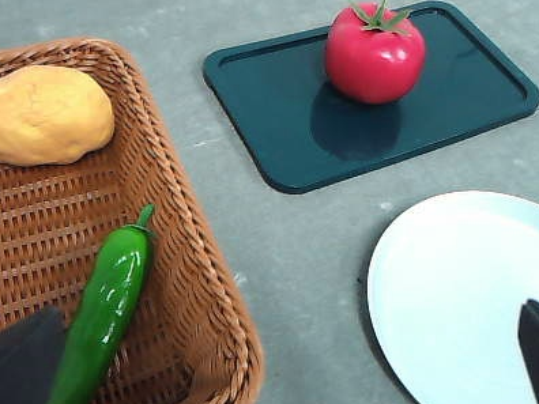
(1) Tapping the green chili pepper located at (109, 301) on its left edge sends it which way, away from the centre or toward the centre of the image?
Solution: Toward the centre
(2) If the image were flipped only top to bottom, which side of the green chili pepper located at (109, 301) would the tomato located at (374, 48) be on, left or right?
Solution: Right
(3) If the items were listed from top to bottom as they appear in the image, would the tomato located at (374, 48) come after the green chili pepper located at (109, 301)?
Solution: No
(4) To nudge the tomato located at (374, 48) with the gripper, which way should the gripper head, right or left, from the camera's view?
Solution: Right
